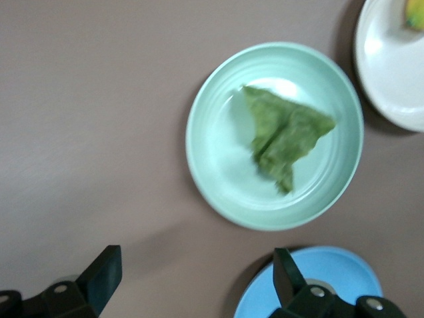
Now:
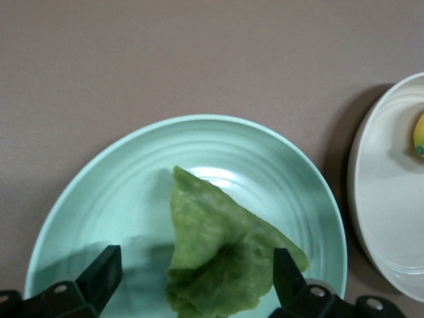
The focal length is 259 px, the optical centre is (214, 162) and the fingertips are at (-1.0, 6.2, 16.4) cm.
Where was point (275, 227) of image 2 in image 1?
[307, 106]
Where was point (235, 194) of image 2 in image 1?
[279, 91]
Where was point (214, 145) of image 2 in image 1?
[259, 65]
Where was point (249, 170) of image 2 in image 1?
[285, 74]
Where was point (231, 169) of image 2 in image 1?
[274, 76]
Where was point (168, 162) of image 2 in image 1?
[236, 83]
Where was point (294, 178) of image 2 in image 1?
[316, 71]
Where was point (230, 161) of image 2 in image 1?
[272, 71]
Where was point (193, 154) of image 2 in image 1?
[248, 74]
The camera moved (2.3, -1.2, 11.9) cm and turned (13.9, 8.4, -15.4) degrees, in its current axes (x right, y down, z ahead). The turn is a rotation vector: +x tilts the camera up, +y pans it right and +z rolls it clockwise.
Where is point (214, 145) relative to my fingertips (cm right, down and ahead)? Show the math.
In image 1: (259, 65)
Lens distortion: small
Corrected for the turn = (259, 65) rotated by (-13.9, -8.4, 15.4) degrees = (234, 142)
Shift in x = 234 - 214 = 20 px
Pixels from centre = 234 - 214 = 20 px
Depth = (focal length * move right - pixels from centre * move ahead) / shift = (259 * 2.3 - 20 * 11.9) / 20 = (595.7 - 238) / 20 = 357.7 / 20 = 17.9 cm
Right of the camera = (x - centre x) * depth / focal length = (214 - 214) * 17.9 / 259 = 0.0 cm
Down from the camera = (y - centre y) * depth / focal length = (145 - 162) * 17.9 / 259 = -1.2 cm
Offset = (right, down, depth) - fingertips = (0.0, -1.2, 17.9) - (-1.0, 6.2, 16.4) = (1.0, -7.4, 1.5) cm
If I closed now, would that point be between the fingertips? no
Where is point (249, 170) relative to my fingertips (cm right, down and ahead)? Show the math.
In image 1: (285, 74)
Lens distortion: small
Corrected for the turn = (285, 74) rotated by (-13.9, -8.4, 15.4) degrees = (255, 156)
Shift in y = 156 - 170 = -14 px
Pixels from centre = 156 - 162 = -6 px
Depth = (focal length * move down - pixels from centre * move ahead) / shift = (259 * (-1.2) - (-6) * 11.9) / (-14) = (-310.8 - (-71.4)) / (-14) = -239.4 / (-14) = 17.1 cm
Right of the camera = (x - centre x) * depth / focal length = (249 - 214) * 17.1 / 259 = 2.3 cm
Down from the camera = (y - centre y) * depth / focal length = (170 - 162) * 17.1 / 259 = 0.5 cm
Offset = (right, down, depth) - fingertips = (2.3, 0.5, 17.1) - (-1.0, 6.2, 16.4) = (3.3, -5.7, 0.7) cm
If I closed now, would that point be between the fingertips? no
